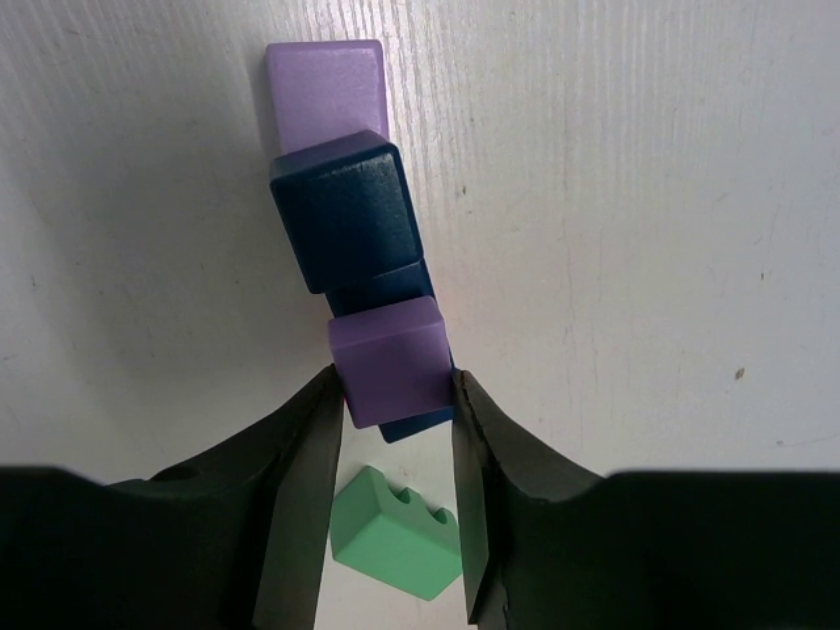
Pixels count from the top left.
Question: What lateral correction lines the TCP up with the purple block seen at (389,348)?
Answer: 0.2 cm to the left.

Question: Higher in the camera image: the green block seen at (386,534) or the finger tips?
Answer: The finger tips.

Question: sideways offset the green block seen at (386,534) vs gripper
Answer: 0.7 cm to the left.

